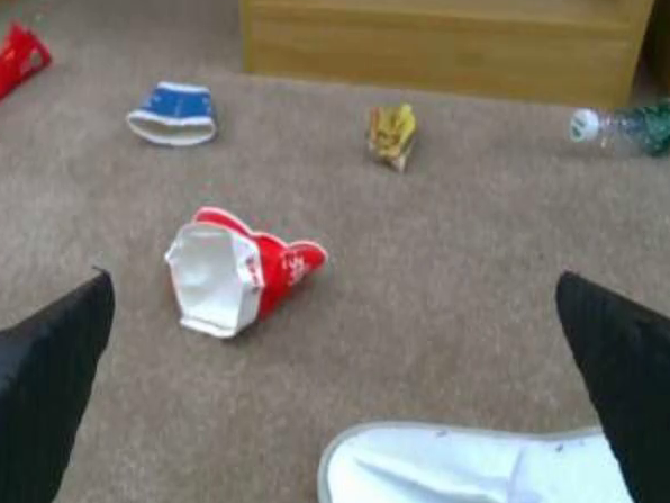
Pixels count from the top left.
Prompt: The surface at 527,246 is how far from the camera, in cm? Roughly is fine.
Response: Approximately 60 cm

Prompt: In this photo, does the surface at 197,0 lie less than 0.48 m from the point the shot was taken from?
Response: Nope

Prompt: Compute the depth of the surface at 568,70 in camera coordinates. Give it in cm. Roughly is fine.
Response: Approximately 80 cm

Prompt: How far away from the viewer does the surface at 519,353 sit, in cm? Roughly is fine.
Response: Approximately 49 cm

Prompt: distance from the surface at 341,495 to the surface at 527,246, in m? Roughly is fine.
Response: Approximately 0.33 m

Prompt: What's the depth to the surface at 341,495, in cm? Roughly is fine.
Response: Approximately 37 cm

